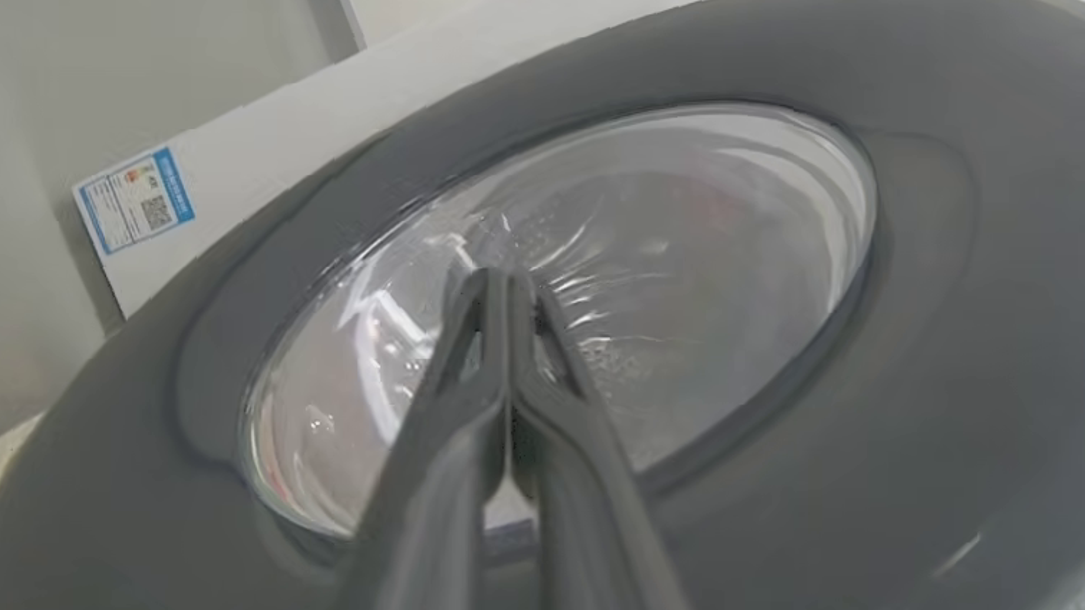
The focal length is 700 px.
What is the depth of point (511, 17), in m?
0.496
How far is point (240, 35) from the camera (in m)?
0.912
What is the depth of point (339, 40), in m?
1.124
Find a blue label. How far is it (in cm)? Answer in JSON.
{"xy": [135, 203], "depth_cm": 57.8}
